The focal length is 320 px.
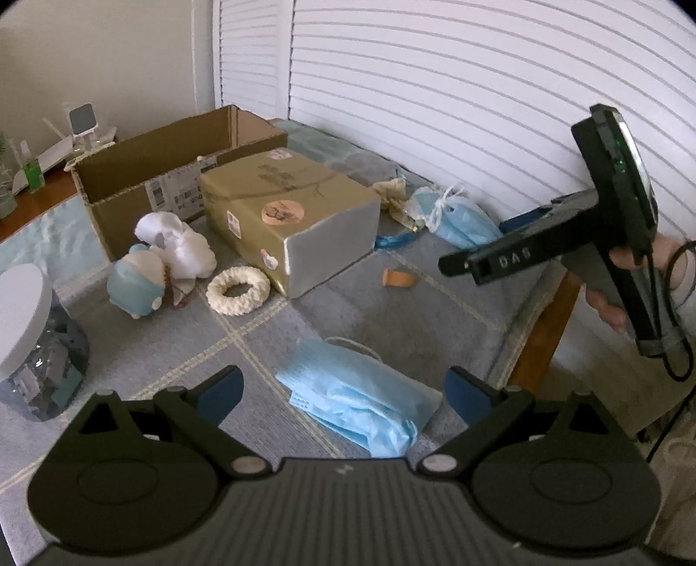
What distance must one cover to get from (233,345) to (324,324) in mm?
66

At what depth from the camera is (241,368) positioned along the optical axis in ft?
0.661

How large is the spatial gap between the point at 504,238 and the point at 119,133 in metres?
1.018

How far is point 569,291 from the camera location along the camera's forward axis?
0.274m

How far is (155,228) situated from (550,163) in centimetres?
39.2

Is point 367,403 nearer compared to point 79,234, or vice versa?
point 367,403

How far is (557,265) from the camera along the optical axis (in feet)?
0.974

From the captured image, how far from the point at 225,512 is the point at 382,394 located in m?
0.123

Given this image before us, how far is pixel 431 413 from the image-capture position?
0.170 m

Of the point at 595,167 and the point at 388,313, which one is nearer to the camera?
the point at 595,167

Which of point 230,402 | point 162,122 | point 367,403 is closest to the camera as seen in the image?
point 230,402

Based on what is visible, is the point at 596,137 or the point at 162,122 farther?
the point at 162,122

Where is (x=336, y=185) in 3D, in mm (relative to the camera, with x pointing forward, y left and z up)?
(247, 7, 84)

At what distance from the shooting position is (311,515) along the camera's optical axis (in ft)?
0.150

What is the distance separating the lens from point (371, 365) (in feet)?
0.574

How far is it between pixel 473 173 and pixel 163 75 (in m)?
0.911

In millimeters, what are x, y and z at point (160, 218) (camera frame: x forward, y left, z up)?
(237, 155, 62)

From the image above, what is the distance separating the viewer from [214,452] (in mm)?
62

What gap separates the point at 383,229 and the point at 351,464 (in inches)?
10.69

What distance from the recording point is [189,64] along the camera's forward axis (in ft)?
2.355

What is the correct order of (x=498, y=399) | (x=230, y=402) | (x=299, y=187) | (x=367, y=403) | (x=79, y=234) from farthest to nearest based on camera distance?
(x=79, y=234) → (x=299, y=187) → (x=367, y=403) → (x=230, y=402) → (x=498, y=399)

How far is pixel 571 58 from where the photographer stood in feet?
0.645

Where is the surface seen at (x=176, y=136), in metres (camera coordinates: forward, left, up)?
(0.340, 0.214, 0.198)
